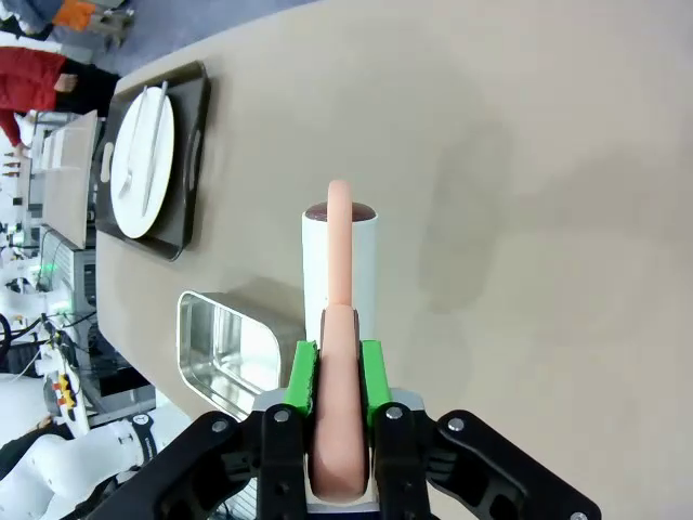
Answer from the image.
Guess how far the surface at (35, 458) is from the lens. ~534 millimeters
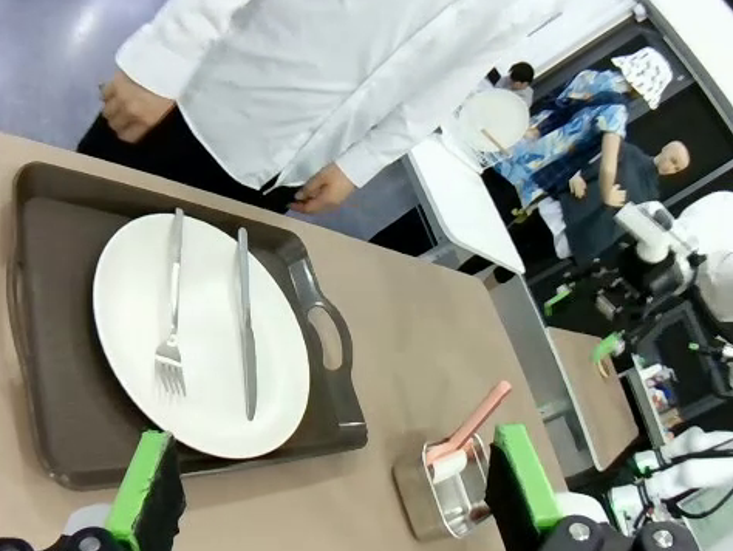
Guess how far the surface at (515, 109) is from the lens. ~1864 millimeters
